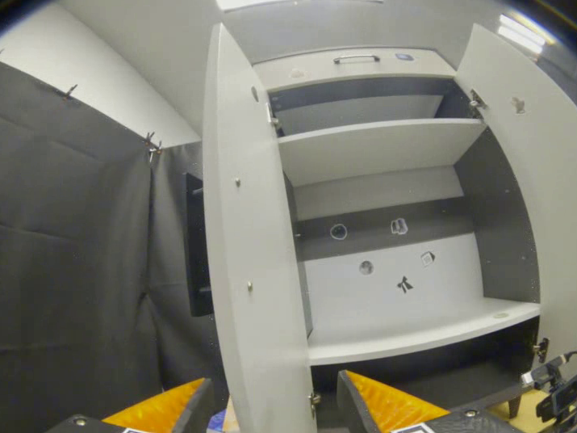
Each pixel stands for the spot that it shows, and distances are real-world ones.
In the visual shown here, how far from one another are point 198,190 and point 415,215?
626mm

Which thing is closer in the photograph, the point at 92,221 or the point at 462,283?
the point at 462,283

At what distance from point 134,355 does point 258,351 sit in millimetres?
881

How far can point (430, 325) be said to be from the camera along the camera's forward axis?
0.451m

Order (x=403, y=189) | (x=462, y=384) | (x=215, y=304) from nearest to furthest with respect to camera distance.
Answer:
(x=215, y=304), (x=462, y=384), (x=403, y=189)

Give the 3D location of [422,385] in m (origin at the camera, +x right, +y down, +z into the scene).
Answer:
(0.341, 0.439, 0.429)

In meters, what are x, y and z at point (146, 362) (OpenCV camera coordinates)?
(-0.547, 0.626, 0.733)

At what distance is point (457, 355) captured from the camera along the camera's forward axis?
47.8 cm

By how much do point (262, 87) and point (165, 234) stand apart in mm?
838

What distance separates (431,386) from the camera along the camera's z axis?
41.4 cm

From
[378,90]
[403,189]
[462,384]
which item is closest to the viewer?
[462,384]

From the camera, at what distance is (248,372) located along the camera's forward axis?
15.0 centimetres

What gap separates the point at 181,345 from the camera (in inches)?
33.61

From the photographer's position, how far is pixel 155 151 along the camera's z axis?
4.228 ft

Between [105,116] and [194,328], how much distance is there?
1.186m

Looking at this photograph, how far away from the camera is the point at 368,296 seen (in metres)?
0.638

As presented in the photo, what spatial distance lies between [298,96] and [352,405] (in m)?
0.666

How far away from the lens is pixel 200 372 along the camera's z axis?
81.7 cm

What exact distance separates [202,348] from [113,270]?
50.1 centimetres

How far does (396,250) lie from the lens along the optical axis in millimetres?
656

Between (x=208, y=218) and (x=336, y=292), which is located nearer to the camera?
(x=208, y=218)

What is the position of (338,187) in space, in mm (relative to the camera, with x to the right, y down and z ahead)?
(146, -97, 742)

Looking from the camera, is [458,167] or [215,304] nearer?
[215,304]
